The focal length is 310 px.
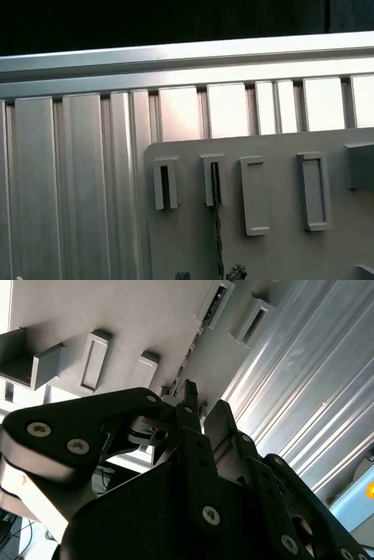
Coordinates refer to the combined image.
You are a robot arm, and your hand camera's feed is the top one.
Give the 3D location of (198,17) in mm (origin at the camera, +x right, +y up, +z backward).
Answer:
(42, 443, -1120)

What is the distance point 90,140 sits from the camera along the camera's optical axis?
247mm

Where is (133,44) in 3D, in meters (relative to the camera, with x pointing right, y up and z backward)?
(-0.194, 0.343, -1.114)

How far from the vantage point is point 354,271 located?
9.15 inches

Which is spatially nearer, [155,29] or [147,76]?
[147,76]

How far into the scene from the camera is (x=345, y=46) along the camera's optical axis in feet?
0.835

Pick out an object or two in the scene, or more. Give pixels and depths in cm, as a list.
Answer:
- grey holder plate (280, 258): 23.3 cm
- small slotted block (212, 183): 21.9 cm

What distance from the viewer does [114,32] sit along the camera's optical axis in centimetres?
111.3

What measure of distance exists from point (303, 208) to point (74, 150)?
0.614 ft

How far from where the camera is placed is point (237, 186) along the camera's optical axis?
23.6 centimetres

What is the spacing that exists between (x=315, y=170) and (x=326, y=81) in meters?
0.076

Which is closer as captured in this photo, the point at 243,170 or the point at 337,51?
the point at 243,170

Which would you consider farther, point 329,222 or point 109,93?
point 109,93

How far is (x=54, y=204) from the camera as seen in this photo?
24.2 cm

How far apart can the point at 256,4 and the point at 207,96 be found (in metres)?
1.016

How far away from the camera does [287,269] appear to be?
0.762 feet

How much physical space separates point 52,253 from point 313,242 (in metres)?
0.208

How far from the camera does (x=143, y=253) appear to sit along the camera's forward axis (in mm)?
238
